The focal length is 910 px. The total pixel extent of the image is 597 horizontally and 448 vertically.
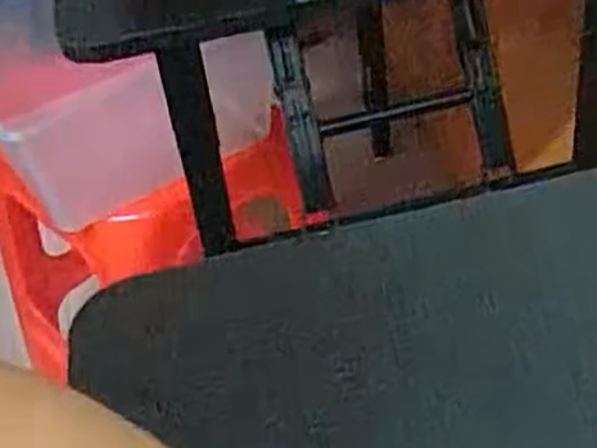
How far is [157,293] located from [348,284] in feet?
0.305

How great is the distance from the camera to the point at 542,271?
1.582ft

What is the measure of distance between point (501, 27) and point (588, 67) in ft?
0.334

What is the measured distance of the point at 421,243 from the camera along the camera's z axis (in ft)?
1.482

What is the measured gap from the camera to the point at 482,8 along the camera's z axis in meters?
0.710

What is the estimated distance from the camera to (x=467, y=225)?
451mm

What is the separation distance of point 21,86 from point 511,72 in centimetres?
75.0

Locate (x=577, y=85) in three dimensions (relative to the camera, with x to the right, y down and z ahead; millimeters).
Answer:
(252, -125, 808)

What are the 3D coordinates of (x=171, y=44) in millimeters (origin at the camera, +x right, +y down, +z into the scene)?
(-90, -128, 646)

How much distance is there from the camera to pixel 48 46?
1.178 m

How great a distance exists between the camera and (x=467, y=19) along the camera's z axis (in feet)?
2.372

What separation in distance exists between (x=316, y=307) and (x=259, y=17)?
0.240 metres

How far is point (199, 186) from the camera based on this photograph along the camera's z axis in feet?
3.245

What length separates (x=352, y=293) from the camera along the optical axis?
0.459 m

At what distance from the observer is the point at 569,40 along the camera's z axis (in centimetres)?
75.8

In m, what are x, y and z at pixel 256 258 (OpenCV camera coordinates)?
(-0.020, 0.016, 0.444)

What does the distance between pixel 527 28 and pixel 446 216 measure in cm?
34.6

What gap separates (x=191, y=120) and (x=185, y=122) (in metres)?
0.014
